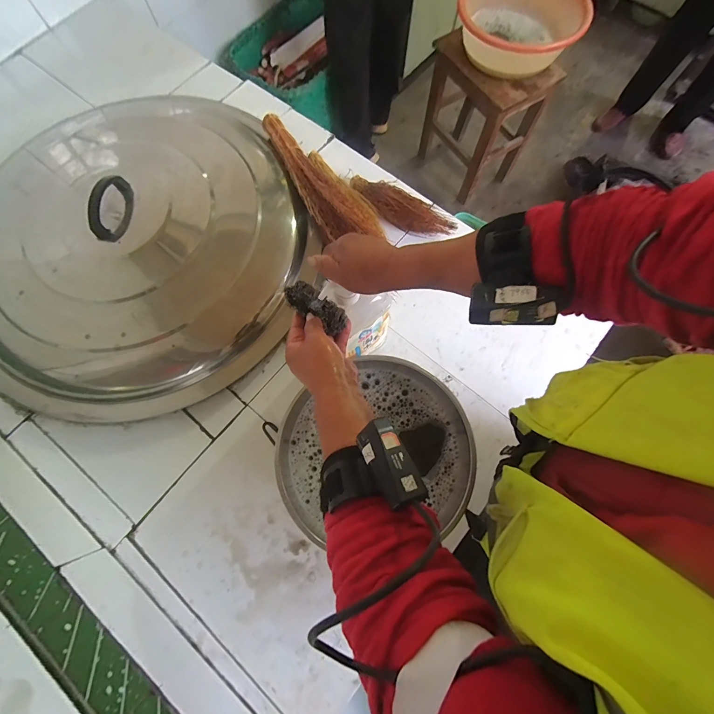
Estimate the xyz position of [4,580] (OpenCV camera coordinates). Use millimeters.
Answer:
(-450, 285, 425)

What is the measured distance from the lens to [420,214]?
2.239ft

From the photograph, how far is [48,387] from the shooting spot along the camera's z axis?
2.000 feet

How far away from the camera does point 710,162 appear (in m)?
1.586

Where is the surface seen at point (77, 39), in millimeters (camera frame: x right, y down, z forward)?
(-782, -888, 932)

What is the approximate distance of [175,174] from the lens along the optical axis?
66.1cm

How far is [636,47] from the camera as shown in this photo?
165.4cm

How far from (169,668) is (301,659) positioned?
189 millimetres

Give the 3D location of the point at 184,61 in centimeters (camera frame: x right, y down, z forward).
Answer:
(-45.9, -78.6, 88.6)

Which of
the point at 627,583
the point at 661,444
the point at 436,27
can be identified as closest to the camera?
the point at 627,583

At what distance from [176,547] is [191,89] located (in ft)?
3.546

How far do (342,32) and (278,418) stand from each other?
150.0 cm

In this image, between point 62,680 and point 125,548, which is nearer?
point 62,680

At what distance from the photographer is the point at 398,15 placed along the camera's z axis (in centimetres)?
126.1

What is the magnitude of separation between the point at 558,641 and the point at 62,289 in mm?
802

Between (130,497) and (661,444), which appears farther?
(130,497)

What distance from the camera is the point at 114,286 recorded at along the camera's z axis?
1.950 feet

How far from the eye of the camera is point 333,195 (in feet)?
2.076

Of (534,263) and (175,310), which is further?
(175,310)

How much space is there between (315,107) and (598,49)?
1.536m

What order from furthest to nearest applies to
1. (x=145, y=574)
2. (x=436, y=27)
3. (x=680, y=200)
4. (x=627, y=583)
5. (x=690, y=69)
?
(x=690, y=69)
(x=436, y=27)
(x=145, y=574)
(x=680, y=200)
(x=627, y=583)

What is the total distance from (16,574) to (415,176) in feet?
5.999

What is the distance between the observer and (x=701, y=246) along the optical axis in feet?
0.637
